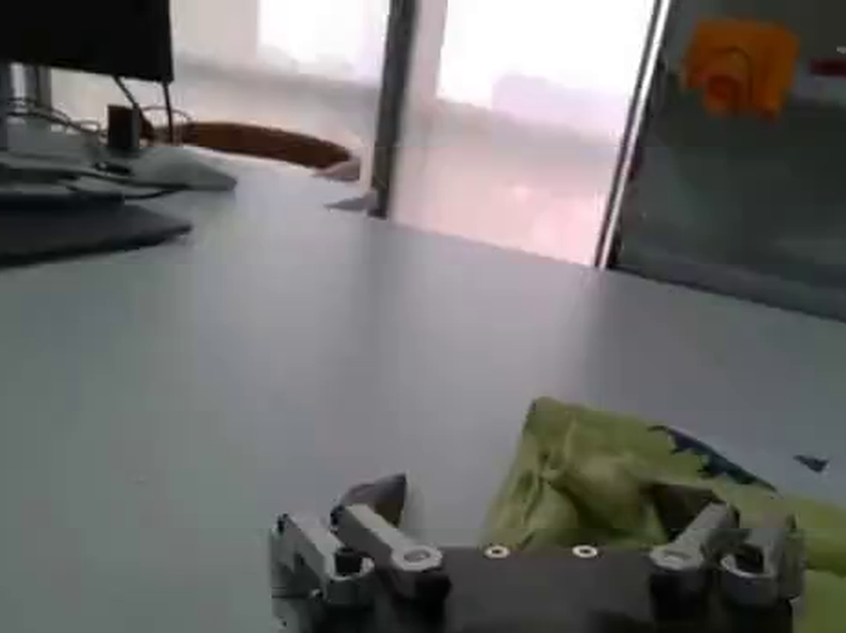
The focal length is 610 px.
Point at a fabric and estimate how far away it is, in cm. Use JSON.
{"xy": [742, 52], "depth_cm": 101.8}
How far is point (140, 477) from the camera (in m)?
0.20
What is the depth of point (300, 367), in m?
0.30
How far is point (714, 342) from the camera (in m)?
0.48
